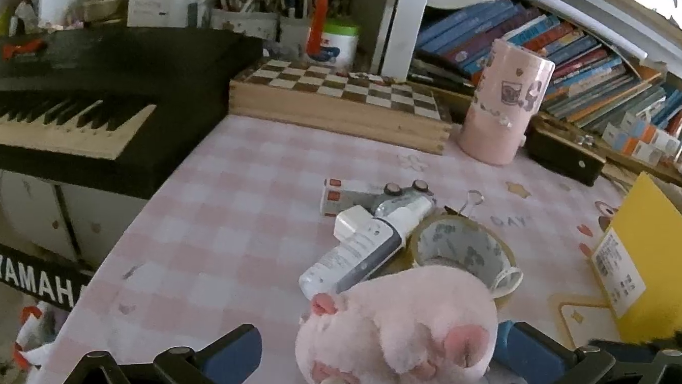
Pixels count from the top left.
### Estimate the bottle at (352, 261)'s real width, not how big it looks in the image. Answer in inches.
about 1.1 inches

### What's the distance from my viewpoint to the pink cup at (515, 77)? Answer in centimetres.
about 43.7 centimetres

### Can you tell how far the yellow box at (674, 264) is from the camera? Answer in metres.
about 0.254 metres

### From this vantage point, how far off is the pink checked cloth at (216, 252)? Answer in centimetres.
about 26.9 centimetres

